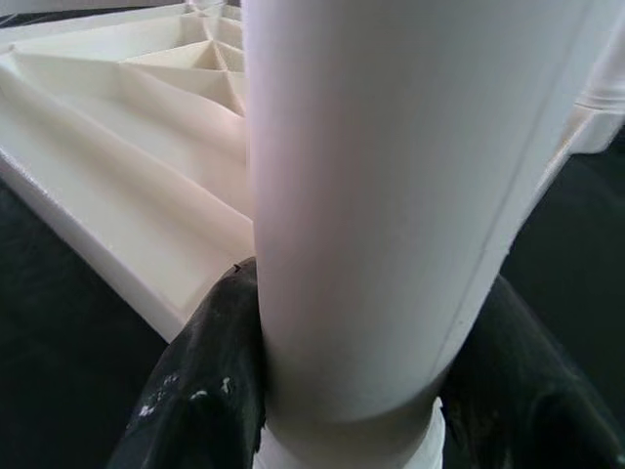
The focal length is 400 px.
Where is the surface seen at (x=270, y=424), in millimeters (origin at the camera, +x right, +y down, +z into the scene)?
(-8, 37, 74)

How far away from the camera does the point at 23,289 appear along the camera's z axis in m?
0.169

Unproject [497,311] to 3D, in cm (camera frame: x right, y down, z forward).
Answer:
(2.9, 1.3, 6.1)

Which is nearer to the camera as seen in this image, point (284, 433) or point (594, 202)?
point (284, 433)

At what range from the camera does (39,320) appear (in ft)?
0.521

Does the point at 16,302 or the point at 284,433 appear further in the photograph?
the point at 16,302

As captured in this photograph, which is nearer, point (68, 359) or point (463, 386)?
point (463, 386)

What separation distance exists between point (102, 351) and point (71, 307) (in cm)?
2.8

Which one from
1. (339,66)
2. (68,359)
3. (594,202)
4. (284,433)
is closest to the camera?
(339,66)

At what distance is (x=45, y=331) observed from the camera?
0.156 m

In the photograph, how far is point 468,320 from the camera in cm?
5.9

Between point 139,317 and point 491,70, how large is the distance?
6.26 inches

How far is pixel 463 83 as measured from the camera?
0.048 meters

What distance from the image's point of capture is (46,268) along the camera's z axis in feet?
0.586

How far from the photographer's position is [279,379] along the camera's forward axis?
0.066 metres

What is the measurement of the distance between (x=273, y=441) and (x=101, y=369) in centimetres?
10.1

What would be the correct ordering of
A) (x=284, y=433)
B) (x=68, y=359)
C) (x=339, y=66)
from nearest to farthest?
(x=339, y=66)
(x=284, y=433)
(x=68, y=359)

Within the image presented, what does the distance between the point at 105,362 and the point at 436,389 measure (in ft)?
0.431

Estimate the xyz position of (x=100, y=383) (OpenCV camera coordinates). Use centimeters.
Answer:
(-7.7, 5.6, 14.2)

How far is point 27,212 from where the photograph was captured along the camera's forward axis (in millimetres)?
200

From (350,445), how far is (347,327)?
0.088 feet

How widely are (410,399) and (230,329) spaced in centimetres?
3.0

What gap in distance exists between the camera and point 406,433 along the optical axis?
0.225 ft
